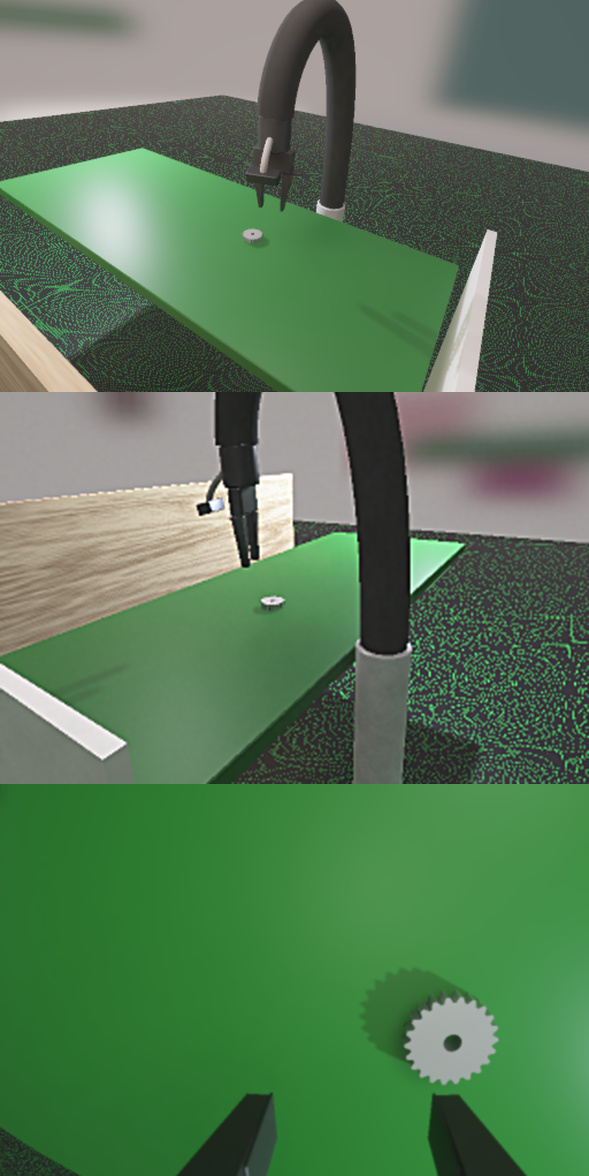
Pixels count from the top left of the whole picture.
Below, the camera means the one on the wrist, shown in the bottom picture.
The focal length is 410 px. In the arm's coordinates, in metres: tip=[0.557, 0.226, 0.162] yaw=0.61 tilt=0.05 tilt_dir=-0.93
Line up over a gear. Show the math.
Gear: at (457, 1051)
Spot straight below the gripper: (352, 993)
Offset right in the image ≈ 0.057 m
Offset up in the image ≈ -0.029 m
Image right, in the arm's axes = (cos(yaw), sin(yaw)) = (cos(0.61), sin(0.61)) = (0.820, 0.573)
Image up, in the arm's axes = (-sin(yaw), cos(yaw)) = (-0.573, 0.820)
Move = offset right * image right + offset up * image up = 0.057 * (0.820, 0.573) + (-0.029) * (-0.573, 0.820) = (0.063, 0.009) m
New position = tip + move = (0.557, 0.226) + (0.063, 0.009) = (0.620, 0.235) m
Distance to move = sqrt(0.063^2 + 0.009^2) = 0.064 m
Lined up to begin with (within 0.02 m)? 0.064 >= 0.02, so no
